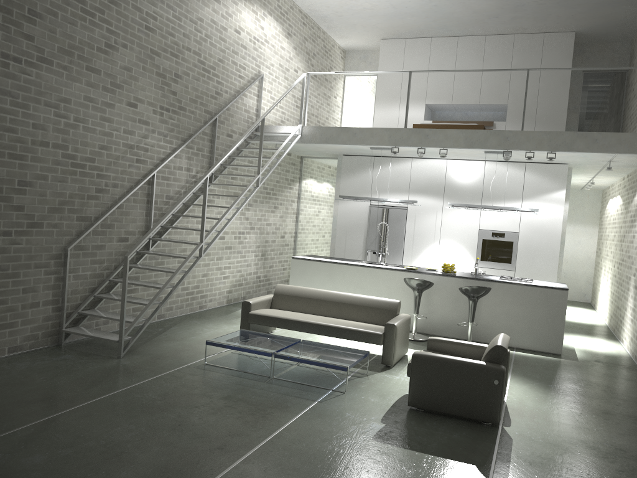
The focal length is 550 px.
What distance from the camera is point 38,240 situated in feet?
19.7

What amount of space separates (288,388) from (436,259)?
18.8ft

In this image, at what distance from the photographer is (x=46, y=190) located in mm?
6020

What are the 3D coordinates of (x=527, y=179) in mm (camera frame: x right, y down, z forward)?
(3761, -1067, 9913)

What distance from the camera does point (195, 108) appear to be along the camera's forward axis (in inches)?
331

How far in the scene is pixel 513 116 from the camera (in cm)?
1199

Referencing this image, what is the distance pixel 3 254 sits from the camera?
18.4ft

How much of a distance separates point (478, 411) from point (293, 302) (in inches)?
131

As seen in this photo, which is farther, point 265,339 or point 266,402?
point 265,339

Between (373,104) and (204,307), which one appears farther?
(373,104)

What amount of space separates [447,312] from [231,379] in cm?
415

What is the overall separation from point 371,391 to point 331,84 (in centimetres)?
955

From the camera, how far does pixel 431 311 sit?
8685 millimetres

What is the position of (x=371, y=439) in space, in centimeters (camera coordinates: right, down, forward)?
(42, 159, 438)

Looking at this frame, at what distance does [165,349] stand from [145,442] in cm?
263

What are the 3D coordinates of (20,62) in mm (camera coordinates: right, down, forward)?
(-3017, -1784, 5580)

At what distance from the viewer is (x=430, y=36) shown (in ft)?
41.3

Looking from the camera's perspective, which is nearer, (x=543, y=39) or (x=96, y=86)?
(x=96, y=86)

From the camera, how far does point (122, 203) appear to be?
7.14 meters

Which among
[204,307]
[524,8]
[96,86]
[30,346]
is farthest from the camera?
[524,8]

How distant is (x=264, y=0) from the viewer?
33.0 ft

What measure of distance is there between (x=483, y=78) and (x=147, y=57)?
778 cm

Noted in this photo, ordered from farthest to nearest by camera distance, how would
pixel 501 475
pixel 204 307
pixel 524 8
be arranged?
pixel 524 8 → pixel 204 307 → pixel 501 475
